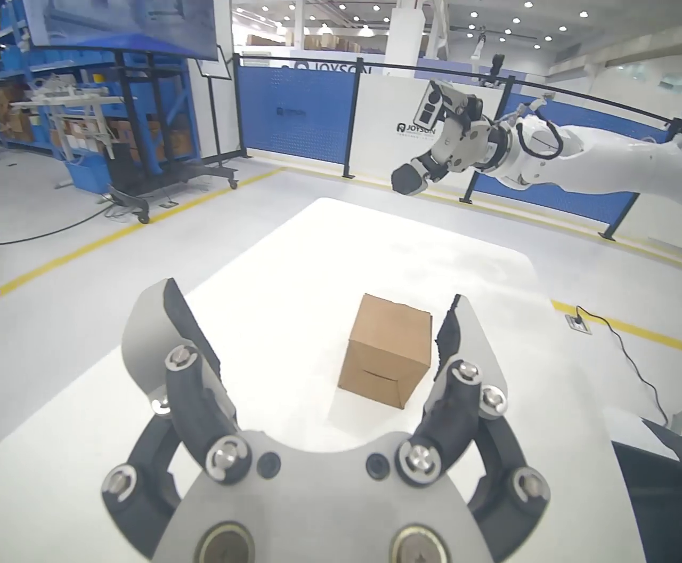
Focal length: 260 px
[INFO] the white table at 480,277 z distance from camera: 53.1 cm
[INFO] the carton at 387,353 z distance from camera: 23.5 cm
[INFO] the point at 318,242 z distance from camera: 55.7 cm
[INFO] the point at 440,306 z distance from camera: 43.5 cm
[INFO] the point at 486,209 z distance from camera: 273.0 cm
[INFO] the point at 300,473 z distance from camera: 5.6 cm
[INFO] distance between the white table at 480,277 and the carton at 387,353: 40.8 cm
